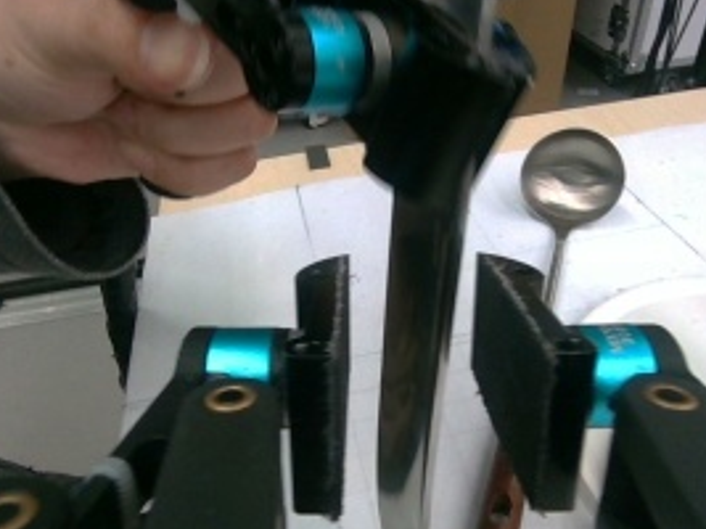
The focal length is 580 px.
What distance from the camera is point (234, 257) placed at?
0.42 meters

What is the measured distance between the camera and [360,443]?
288mm

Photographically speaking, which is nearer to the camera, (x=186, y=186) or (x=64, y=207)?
(x=186, y=186)

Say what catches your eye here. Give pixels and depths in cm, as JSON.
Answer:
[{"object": "spoon", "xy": [569, 175], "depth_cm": 40.8}]

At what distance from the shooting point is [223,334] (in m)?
0.09

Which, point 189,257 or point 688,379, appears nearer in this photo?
point 688,379

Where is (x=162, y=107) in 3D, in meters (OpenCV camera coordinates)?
(-0.057, -0.047, 0.173)

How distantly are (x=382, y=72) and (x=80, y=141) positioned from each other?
13.8 cm

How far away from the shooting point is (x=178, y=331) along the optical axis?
365 mm

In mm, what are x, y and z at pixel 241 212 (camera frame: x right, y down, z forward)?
(-90, -42, 468)

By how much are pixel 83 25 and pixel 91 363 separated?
1.29 meters

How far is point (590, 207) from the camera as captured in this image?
406 mm

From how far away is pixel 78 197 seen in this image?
281mm

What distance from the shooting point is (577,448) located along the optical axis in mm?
80

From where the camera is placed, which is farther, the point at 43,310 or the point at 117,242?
the point at 43,310

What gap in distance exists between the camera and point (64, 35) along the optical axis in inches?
5.98

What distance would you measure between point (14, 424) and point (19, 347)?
0.23 meters

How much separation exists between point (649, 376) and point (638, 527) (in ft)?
0.06
